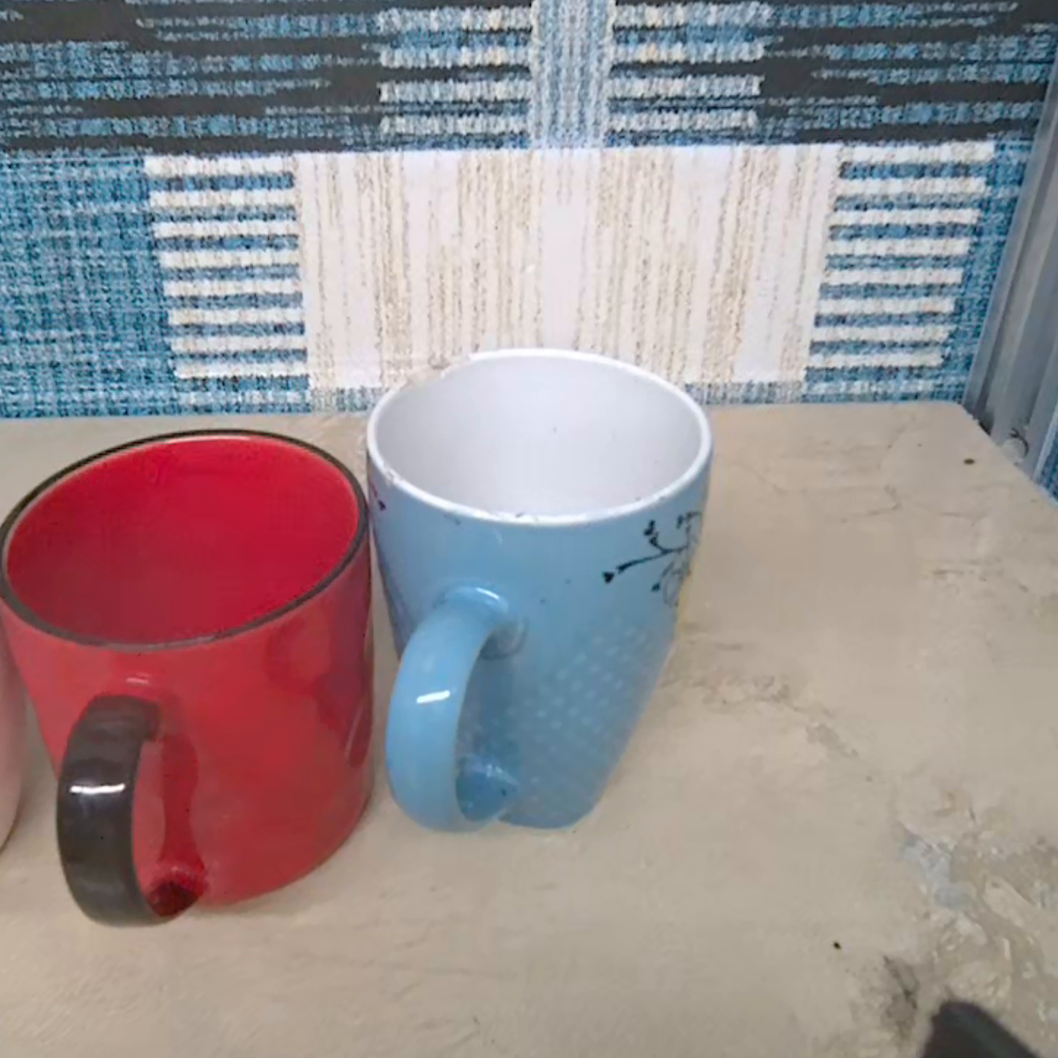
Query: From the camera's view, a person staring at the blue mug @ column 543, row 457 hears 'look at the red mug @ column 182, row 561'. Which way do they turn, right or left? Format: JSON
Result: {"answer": "left"}
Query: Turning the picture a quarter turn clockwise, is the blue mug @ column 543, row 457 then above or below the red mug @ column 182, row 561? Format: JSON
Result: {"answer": "below"}
